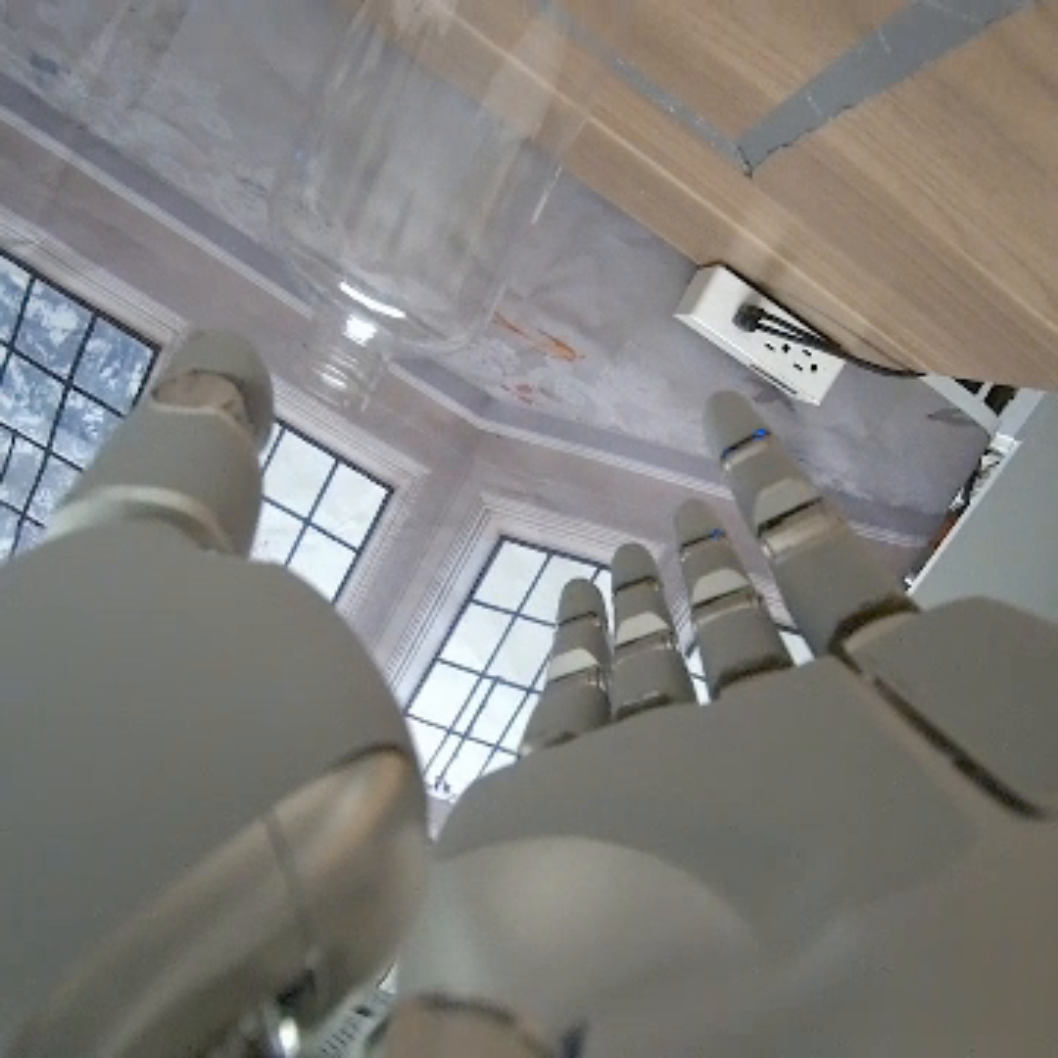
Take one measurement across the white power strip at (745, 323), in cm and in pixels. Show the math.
Actual size ~ 14.2 cm
Edges: (692, 286), (829, 382)
Size in pixels = sqrt((829 - 692)**2 + (382 - 286)**2) = 167 px
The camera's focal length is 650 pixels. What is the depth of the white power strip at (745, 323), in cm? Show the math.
Distance = focal length * actual size / size in pixels = 650 * 14.2 / 167 = 55.3 cm
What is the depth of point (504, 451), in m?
0.64
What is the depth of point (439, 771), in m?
0.72
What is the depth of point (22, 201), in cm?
55.1
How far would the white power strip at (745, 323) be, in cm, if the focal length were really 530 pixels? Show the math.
Distance = focal length * actual size / size in pixels = 530 * 14.2 / 167 = 45.1 cm
